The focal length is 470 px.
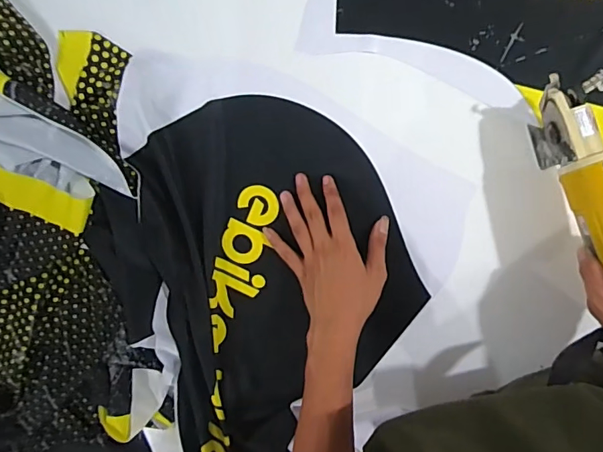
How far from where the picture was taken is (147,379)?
1.963 feet

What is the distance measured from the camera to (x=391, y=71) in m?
0.522

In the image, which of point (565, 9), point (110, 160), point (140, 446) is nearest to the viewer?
point (565, 9)

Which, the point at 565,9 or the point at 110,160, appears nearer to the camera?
the point at 565,9

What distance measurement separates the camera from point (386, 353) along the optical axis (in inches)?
21.71

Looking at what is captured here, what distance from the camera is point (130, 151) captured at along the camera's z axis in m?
0.577

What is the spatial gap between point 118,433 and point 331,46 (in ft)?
1.744

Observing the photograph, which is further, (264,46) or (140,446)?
(140,446)

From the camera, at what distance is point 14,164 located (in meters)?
0.552

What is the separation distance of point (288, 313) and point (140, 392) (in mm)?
218

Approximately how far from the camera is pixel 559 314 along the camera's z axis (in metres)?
0.509

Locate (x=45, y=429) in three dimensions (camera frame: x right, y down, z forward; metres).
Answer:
(-0.330, 0.264, 0.617)

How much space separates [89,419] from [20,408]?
0.267 feet

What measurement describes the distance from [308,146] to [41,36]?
1.144 ft

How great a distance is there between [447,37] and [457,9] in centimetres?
3.0

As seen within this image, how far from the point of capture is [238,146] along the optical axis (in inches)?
22.14

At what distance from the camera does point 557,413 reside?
0.338 metres

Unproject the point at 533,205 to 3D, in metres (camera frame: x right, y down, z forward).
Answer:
(0.256, -0.022, 0.509)

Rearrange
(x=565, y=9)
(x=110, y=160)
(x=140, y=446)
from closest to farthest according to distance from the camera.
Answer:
(x=565, y=9) < (x=110, y=160) < (x=140, y=446)

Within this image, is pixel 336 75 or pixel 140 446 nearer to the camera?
pixel 336 75

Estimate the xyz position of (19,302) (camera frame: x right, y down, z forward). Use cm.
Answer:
(-33.8, 9.3, 58.2)

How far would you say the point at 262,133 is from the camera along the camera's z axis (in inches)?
21.89

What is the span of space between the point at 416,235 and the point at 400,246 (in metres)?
0.021
